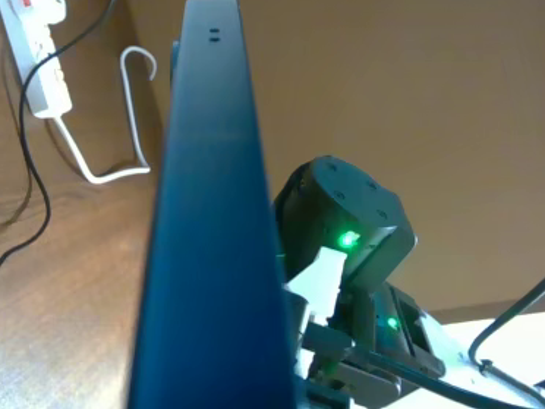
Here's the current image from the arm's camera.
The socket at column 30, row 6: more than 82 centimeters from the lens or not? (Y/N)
N
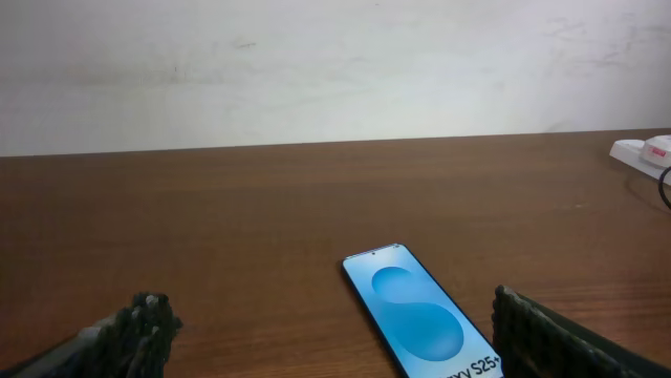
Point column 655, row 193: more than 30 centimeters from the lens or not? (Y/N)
Y
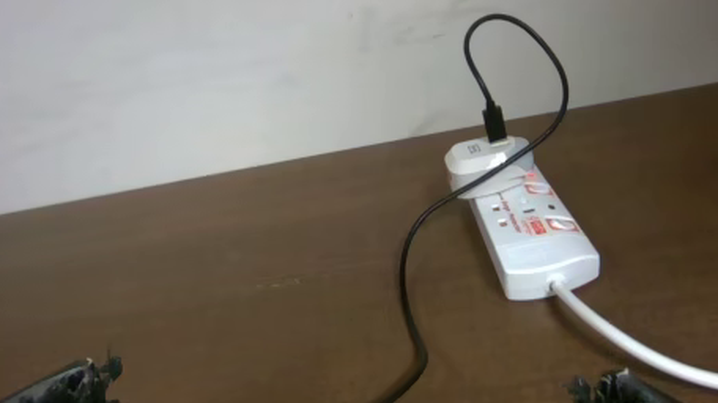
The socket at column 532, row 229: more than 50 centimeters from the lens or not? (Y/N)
N
